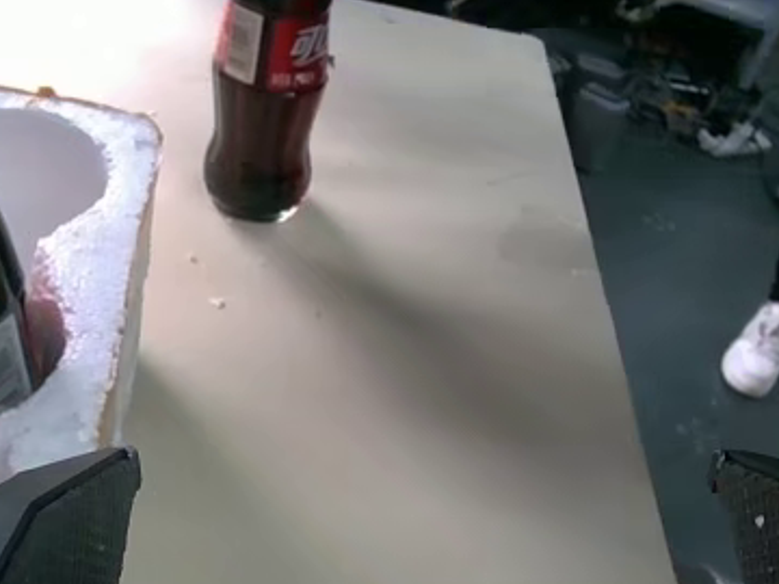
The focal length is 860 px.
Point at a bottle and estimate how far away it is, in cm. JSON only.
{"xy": [273, 40], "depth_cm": 37.8}
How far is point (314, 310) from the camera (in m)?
0.407
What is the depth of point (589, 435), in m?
0.388
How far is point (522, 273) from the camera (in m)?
0.461
